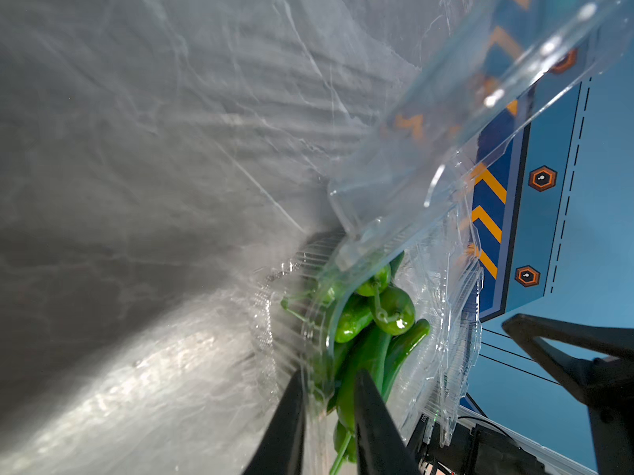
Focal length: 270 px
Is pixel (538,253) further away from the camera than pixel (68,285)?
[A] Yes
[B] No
A
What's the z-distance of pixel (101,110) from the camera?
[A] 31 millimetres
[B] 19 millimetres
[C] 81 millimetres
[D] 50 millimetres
C
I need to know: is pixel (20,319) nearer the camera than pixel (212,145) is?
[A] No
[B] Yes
B
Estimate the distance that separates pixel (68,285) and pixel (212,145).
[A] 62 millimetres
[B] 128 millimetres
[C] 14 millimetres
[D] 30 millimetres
A
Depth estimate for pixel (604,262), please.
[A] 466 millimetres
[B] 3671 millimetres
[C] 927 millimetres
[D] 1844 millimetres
A
